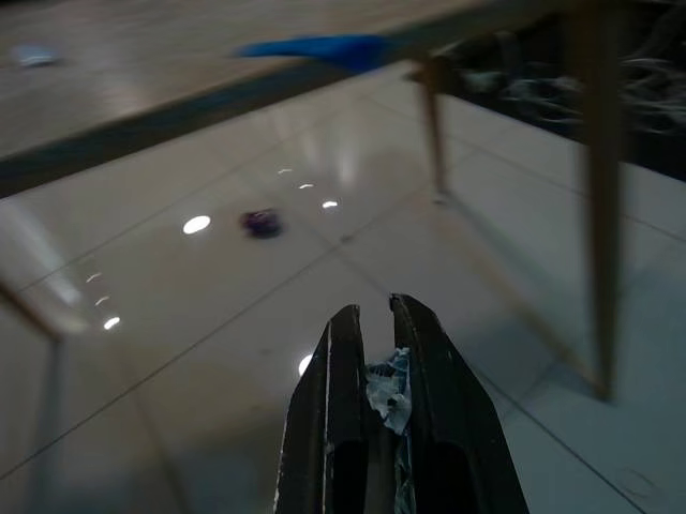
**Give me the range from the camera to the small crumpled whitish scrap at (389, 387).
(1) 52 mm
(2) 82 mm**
2

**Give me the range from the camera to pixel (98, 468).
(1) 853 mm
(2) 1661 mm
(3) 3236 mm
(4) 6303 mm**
1

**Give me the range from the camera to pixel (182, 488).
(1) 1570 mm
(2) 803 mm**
2

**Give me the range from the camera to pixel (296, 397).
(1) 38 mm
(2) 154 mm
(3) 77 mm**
3

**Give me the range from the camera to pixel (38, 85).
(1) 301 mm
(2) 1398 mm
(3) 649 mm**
1

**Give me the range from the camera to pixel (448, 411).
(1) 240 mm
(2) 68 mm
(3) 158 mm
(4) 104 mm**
2

